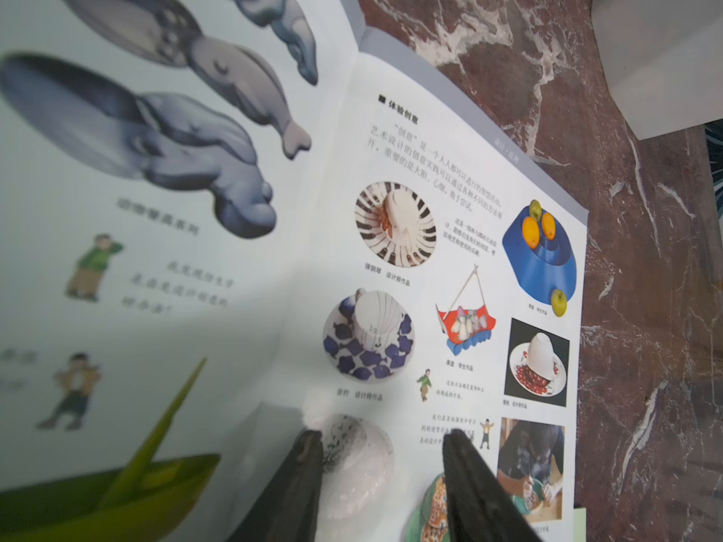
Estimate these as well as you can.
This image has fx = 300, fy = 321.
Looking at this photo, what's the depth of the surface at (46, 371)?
Somewhere near 7.3 cm.
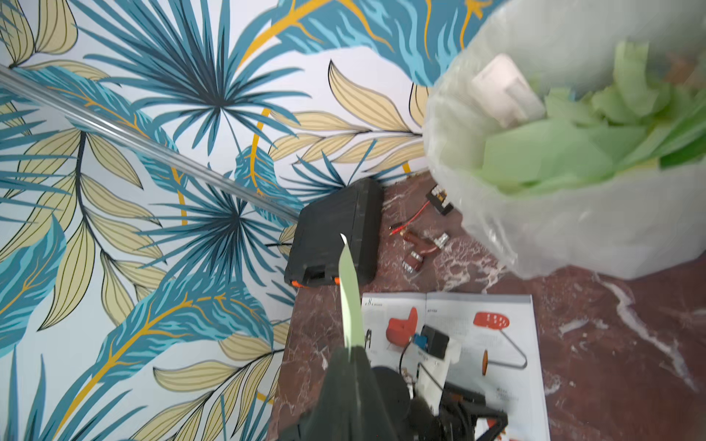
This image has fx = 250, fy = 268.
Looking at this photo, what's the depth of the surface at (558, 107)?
Somewhere near 26.4 cm.
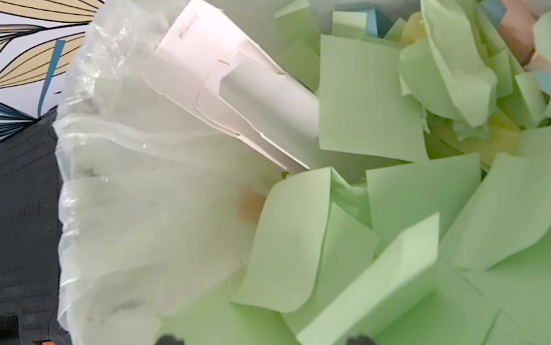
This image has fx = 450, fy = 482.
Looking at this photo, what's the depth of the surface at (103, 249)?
Somewhere near 19.0 cm.
